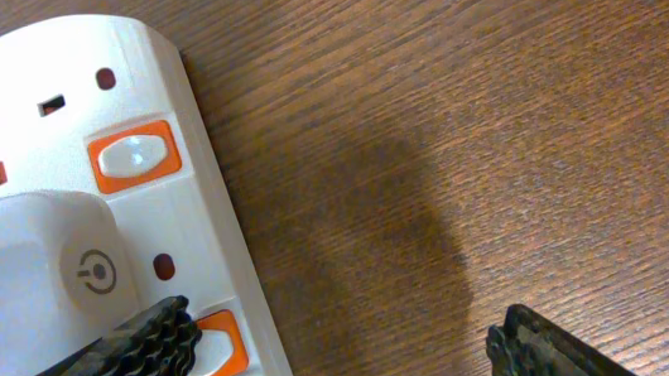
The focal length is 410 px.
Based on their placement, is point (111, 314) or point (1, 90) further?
point (1, 90)

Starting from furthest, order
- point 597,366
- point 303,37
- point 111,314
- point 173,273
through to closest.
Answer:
1. point 303,37
2. point 173,273
3. point 111,314
4. point 597,366

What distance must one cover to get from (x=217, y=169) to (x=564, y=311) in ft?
0.351

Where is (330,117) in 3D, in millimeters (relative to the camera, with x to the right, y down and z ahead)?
(-1, -22, 128)

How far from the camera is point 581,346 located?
7.0cm

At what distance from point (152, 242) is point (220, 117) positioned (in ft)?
0.156

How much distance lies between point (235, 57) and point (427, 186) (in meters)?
0.076

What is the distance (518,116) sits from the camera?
4.61 inches

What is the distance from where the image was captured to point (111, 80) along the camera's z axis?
115 mm

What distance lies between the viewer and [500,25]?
0.396ft

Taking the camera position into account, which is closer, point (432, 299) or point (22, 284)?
point (22, 284)

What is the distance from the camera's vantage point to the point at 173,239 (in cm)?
10.7

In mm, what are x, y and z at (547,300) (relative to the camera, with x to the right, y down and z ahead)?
(59, 31, 111)

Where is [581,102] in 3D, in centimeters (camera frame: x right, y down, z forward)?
(7.1, -2.4, 11.4)

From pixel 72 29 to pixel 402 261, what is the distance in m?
0.117

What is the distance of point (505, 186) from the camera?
11.6 centimetres

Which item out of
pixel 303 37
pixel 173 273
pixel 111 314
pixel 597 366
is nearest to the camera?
pixel 597 366

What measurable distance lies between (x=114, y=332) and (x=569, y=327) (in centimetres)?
11.0

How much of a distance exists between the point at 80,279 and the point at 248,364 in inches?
1.77

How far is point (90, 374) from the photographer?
0.063 meters

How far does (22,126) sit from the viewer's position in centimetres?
11.8

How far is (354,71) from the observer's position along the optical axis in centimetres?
12.8

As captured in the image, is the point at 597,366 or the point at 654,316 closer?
the point at 597,366
